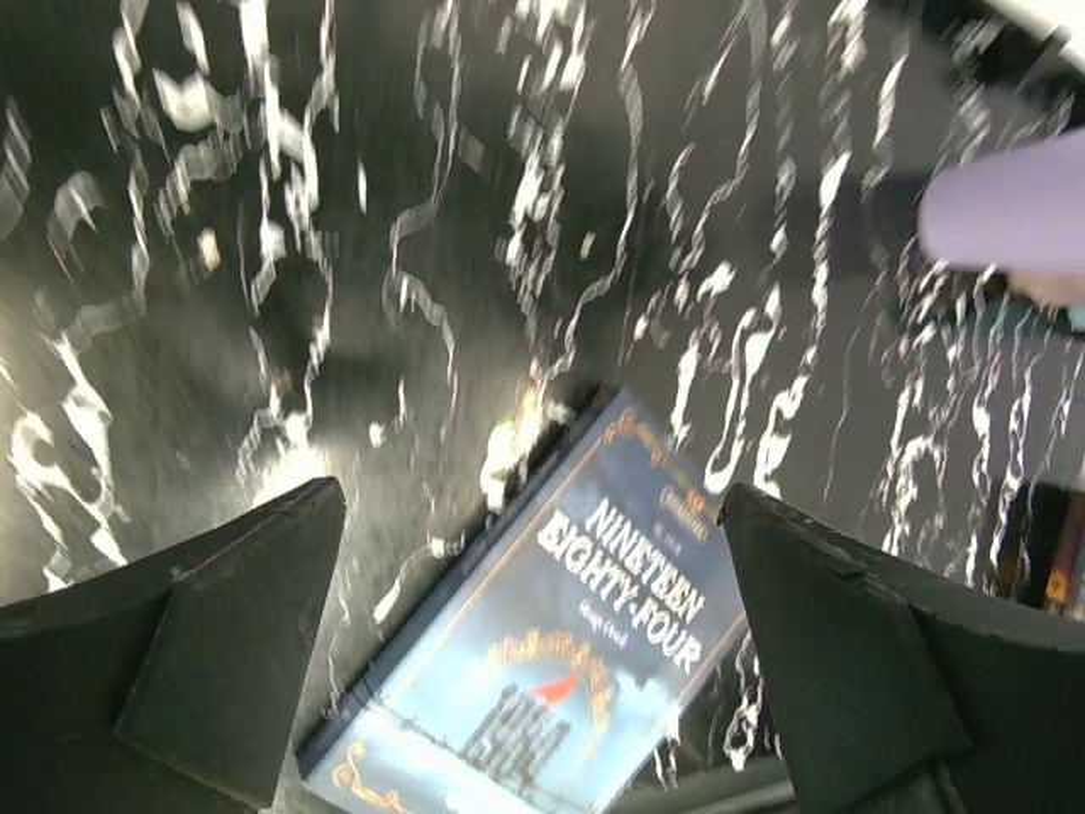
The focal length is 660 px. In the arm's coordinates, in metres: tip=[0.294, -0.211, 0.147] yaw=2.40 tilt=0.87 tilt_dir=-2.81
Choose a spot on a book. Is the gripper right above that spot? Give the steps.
Book: pixel (560, 652)
Going straight down, the gripper lands at: (374, 421)
Offset right in the picture: about 0.079 m
Offset up in the picture: about -0.110 m
Picture right, in the arm's axes = (cos(yaw), sin(yaw)) = (cos(2.40), sin(2.40)) = (-0.737, 0.675)
Picture up, in the arm's axes = (-sin(yaw), cos(yaw)) = (-0.675, -0.737)
Move = offset right * picture right + offset up * picture up = 0.079 * (-0.737, 0.675) + (-0.110) * (-0.675, -0.737) = (0.016, 0.134) m
New position = tip + move = (0.294, -0.211) + (0.016, 0.134) = (0.310, -0.077) m
Length of the move = sqrt(0.016^2 + 0.134^2) = 0.135 m
Lined up (within 0.02 m)? 0.135 >= 0.02, so no
